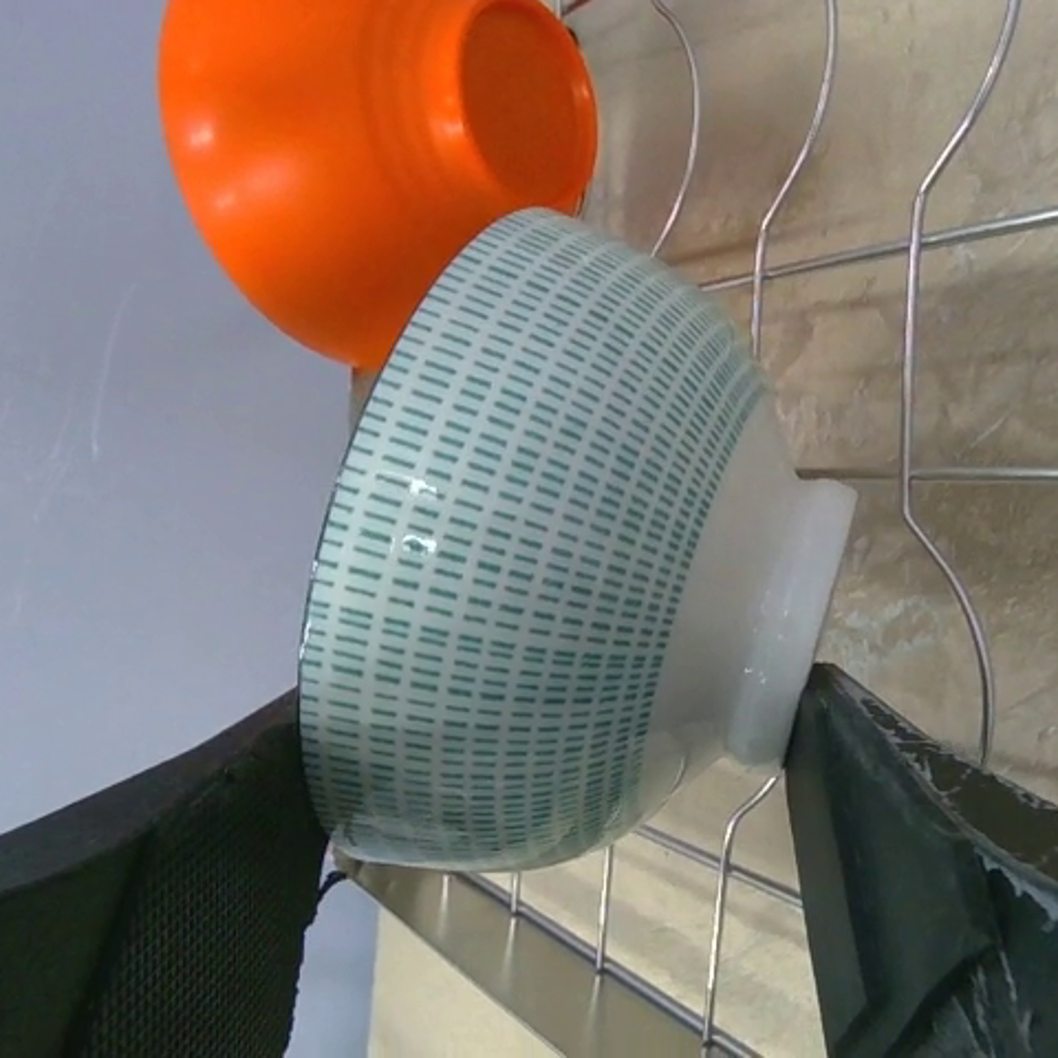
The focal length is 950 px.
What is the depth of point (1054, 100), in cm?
19.5
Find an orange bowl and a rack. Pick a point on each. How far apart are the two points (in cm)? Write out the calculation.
Orange bowl: pixel (375, 120), depth ≈ 19.6 cm
Rack: pixel (486, 898), depth ≈ 36.1 cm
Gap in the image plane ≈ 22.4 cm
Depth gap = 36.1 - 19.6 = 16.5 cm
Total distance = √(gap in the image plane² + depth gap²) = √(22.4² + 16.5²) = 27.8 cm
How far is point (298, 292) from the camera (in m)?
0.212
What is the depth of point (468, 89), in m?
0.196
